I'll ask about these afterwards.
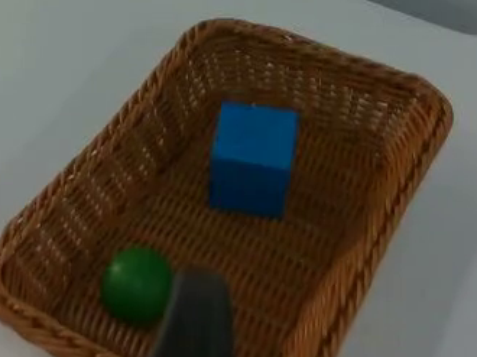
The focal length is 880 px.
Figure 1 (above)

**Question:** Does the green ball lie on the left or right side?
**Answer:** left

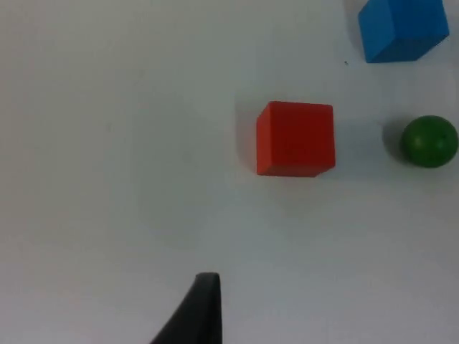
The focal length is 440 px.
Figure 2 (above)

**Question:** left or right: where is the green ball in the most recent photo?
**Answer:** right

